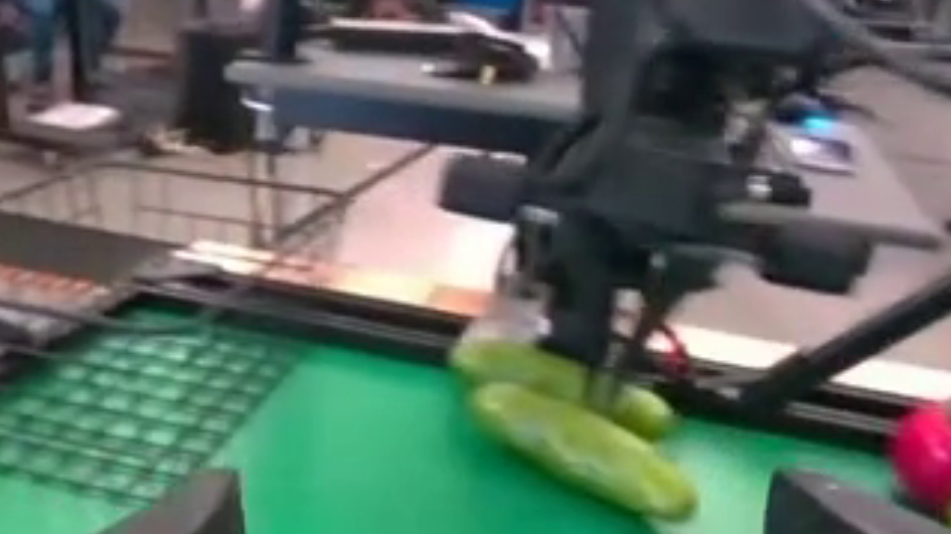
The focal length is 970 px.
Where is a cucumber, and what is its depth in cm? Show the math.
Pixel: (564, 437)
Endpoints: (472, 394), (696, 506)
Apparent size = √((696 − 472)² + (506 − 394)²) = 250 px
Actual size ≈ 16.0 cm
Distance = focal length × actual size / apparent size = 970 × 16.0 / 250 = 62.1 cm
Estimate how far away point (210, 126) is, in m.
4.53
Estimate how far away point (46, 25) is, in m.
4.75
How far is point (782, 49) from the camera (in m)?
0.39
